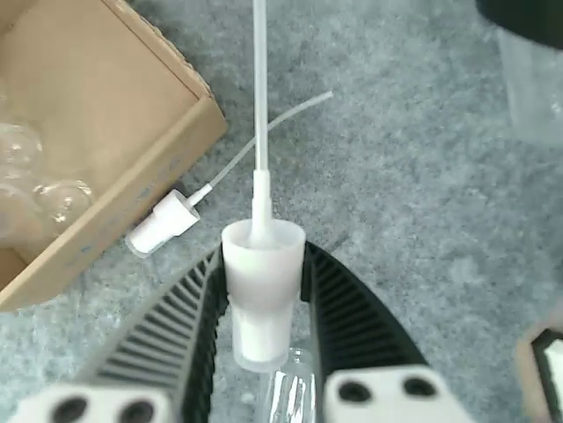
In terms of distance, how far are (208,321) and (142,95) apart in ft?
0.612

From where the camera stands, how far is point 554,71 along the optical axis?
0.739ft

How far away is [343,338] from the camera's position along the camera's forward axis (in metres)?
0.091

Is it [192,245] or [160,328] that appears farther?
[192,245]

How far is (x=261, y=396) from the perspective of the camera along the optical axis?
0.774ft

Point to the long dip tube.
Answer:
[259,106]

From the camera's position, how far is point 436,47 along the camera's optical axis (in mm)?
230

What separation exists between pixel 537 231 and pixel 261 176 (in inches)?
7.39

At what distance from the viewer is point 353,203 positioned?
23.4 cm

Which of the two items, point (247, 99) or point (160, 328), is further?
point (247, 99)

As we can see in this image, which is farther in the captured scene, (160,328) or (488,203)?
(488,203)

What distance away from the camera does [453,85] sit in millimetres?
230

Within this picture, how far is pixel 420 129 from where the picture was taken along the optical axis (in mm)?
231

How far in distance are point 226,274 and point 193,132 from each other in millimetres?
111

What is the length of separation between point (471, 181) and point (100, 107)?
226mm

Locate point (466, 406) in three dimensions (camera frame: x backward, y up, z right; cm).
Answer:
(-23.0, -11.0, 10.7)

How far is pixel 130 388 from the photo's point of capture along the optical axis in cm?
7.6

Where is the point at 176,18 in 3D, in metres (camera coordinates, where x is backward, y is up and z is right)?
(-0.241, 0.118, -0.063)
